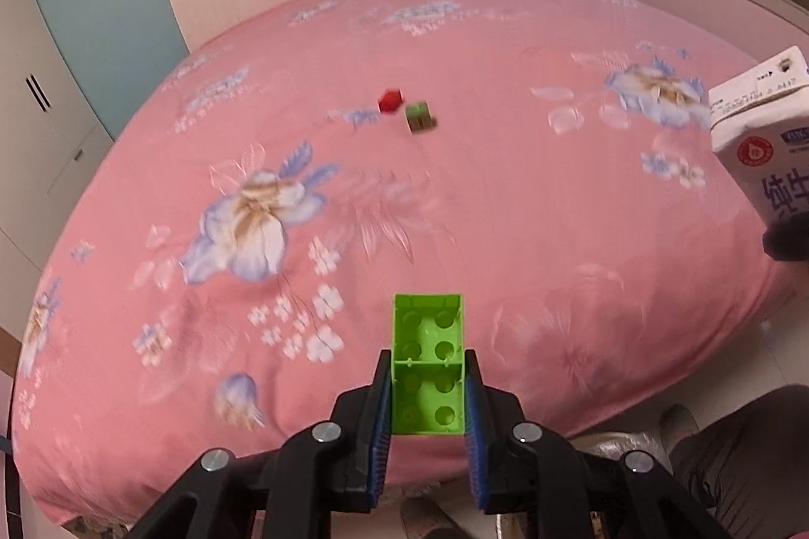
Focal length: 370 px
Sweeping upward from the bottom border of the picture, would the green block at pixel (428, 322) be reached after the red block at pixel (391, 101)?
no

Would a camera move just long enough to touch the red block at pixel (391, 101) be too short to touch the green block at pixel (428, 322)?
no

